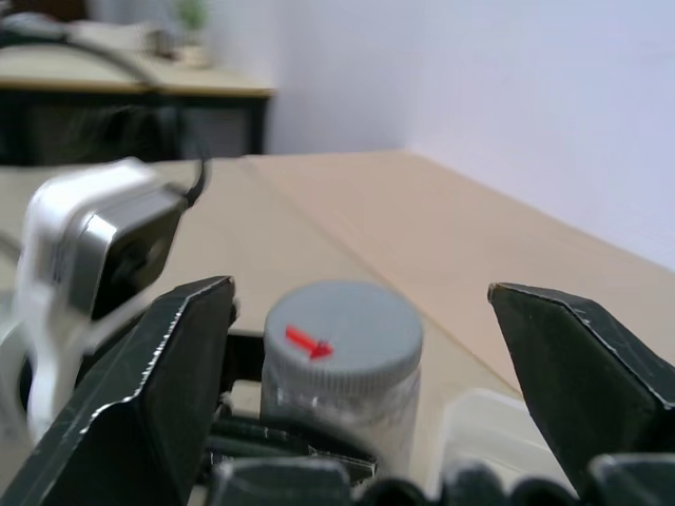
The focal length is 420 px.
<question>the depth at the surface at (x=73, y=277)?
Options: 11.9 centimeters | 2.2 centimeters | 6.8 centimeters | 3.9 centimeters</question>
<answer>11.9 centimeters</answer>
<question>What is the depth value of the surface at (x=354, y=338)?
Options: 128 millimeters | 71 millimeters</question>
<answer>128 millimeters</answer>
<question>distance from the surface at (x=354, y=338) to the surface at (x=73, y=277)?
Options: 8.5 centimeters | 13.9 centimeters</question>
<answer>8.5 centimeters</answer>
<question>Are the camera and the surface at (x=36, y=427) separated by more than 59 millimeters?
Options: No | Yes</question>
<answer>Yes</answer>
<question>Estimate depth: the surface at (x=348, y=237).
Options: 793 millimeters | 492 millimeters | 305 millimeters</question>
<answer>492 millimeters</answer>
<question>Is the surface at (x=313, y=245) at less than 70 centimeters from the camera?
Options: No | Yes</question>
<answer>Yes</answer>
